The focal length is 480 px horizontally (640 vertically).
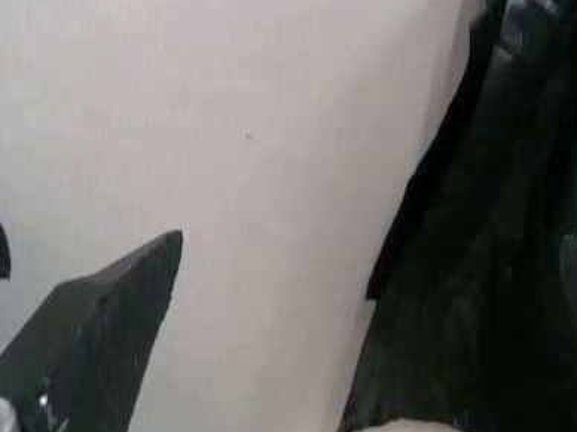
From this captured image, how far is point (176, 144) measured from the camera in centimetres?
46.6

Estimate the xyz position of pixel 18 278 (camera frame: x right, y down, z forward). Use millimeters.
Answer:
(-264, 47, 494)

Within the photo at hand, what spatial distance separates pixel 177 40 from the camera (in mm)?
442

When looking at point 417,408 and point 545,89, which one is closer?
point 545,89

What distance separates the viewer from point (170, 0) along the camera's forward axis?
0.433 meters

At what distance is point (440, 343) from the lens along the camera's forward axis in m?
0.505

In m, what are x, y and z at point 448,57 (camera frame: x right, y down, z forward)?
(0.154, -0.114, 0.457)

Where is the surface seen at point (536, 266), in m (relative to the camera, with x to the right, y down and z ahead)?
(0.251, 0.038, 0.464)

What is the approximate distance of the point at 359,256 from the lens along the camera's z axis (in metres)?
0.502

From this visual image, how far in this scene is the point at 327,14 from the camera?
1.439 ft

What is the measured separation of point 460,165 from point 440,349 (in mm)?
184

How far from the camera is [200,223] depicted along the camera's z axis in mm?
485

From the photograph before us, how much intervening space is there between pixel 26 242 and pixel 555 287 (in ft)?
1.711

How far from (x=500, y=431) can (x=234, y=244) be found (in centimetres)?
34.5

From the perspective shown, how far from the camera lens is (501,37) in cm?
36.5

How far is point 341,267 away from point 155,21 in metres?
0.249

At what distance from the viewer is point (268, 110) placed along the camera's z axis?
460mm

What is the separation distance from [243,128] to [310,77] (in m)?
0.072

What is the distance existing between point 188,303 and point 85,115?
166 mm
